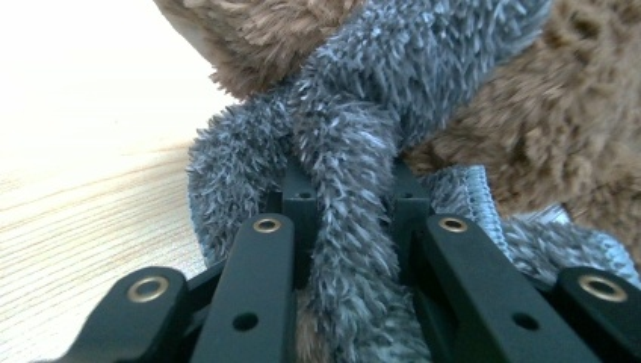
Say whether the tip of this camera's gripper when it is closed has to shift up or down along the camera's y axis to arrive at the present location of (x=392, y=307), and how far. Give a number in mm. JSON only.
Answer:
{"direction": "down", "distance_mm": 32}

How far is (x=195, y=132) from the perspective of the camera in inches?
7.33

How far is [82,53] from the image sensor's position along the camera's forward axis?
0.700 ft

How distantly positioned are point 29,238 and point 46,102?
8.8cm

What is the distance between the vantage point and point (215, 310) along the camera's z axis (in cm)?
5.2

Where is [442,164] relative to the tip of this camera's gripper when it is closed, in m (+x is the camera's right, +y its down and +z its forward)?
(0.036, -0.001, 0.002)

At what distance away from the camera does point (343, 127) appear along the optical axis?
8.8cm

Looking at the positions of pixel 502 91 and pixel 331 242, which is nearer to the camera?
pixel 331 242

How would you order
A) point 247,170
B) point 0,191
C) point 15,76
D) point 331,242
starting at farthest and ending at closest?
point 15,76 → point 0,191 → point 247,170 → point 331,242

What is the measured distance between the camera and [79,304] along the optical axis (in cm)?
13.1

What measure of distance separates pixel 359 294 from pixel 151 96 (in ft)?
0.607

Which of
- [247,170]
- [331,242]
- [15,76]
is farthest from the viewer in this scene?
[15,76]

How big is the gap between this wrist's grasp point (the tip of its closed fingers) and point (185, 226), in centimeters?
8.7

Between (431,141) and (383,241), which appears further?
(431,141)

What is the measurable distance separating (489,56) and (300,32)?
0.194 ft

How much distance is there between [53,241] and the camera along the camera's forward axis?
0.143 metres

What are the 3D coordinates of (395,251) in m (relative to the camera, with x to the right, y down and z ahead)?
(0.019, 0.018, 0.083)

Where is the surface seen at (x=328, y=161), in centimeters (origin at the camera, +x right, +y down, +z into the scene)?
(0.2, -0.5, 8.6)

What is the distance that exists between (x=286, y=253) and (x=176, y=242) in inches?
4.05

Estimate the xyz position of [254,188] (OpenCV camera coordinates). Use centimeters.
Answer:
(-2.1, 0.2, 10.3)

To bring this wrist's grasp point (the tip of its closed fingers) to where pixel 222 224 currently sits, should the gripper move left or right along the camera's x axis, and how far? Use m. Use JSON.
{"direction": "left", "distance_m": 0.035}

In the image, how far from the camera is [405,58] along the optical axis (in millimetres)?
88

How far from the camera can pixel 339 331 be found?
68mm

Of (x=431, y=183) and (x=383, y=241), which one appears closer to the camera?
(x=383, y=241)

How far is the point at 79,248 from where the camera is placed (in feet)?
0.469

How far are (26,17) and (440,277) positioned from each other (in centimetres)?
31.1

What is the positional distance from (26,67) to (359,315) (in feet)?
0.825
